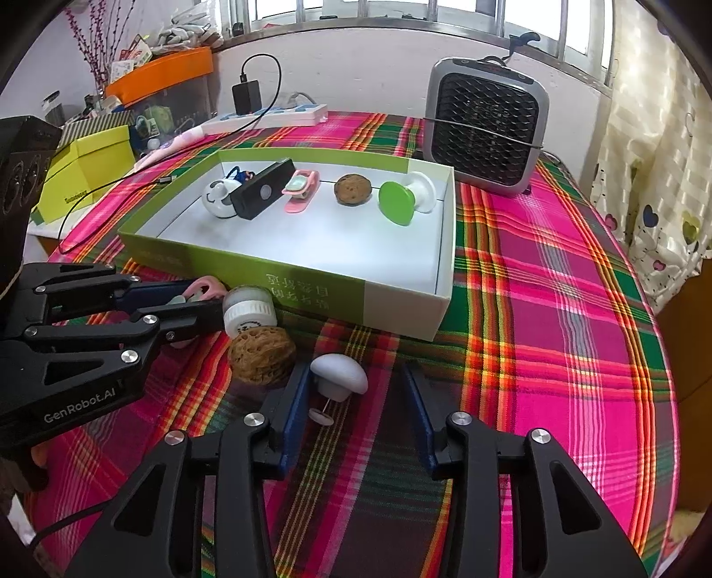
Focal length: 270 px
Input: Which one is farther, camera-wise: the spot at pixel 361,170 or the spot at pixel 472,285?
Output: the spot at pixel 361,170
Input: Which one is farther, camera-wise: the spot at pixel 245,197 or the spot at pixel 344,476?
Output: the spot at pixel 245,197
Input: Which one is farther, camera-wise: the spot at pixel 430,278 or the spot at pixel 152,401?
Output: the spot at pixel 430,278
Input: How far is the spot at pixel 458,278 from me, looking through this camera? A rough figure will do. Don't use digits.
Output: one hundred sixty-four millimetres
Input: how far is the spot at pixel 430,278 from the spot at pixel 152,401 in real life
A rough figure will do. Don't use digits.
Output: one hundred seventy-seven millimetres
Input: Could you work out the distance between the spot at pixel 344,476 and the spot at pixel 472,285? A rough figure will do. Don't use digits.
Output: one hundred thirty millimetres
